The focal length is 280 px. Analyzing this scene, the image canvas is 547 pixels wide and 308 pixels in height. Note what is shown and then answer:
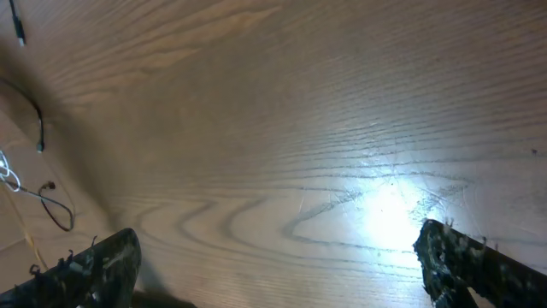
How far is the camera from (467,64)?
192 mm

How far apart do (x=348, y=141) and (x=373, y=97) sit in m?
0.04

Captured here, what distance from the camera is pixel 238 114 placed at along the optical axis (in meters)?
0.30

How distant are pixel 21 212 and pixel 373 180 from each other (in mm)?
971

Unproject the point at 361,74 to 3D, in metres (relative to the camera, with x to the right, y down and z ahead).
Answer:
(0.074, -0.064, 0.229)

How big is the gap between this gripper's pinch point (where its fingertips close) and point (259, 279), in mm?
312

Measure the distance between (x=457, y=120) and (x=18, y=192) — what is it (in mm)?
990

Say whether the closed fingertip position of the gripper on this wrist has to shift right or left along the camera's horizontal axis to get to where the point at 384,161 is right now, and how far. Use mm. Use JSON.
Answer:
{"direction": "right", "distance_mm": 99}

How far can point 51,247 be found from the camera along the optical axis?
0.76 meters

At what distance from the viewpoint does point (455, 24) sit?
188 millimetres

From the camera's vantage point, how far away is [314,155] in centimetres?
27.3

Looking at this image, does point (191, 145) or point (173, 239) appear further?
point (173, 239)

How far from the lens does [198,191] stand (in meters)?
0.38

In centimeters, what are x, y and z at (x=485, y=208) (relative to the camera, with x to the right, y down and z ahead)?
(16.8, 4.4, 21.5)

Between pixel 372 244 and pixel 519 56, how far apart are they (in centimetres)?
19.1

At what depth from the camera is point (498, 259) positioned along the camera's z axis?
67mm

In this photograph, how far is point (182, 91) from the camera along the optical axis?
1.086 feet

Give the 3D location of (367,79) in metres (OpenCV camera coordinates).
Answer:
(0.079, -0.060, 0.228)

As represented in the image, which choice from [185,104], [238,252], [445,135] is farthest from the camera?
[238,252]

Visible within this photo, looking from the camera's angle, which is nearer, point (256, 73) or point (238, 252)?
point (256, 73)

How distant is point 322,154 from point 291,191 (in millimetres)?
59

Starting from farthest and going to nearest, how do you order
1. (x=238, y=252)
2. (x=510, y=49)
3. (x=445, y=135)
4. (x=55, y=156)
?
(x=55, y=156), (x=238, y=252), (x=445, y=135), (x=510, y=49)

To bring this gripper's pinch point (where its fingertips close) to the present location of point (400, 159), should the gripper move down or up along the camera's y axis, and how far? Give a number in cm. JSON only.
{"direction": "up", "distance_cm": 2.9}

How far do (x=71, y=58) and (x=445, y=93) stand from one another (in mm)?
498

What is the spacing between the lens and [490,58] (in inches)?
7.30

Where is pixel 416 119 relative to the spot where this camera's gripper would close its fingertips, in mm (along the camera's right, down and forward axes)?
(116, -61, 124)

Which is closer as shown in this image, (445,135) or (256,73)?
(445,135)
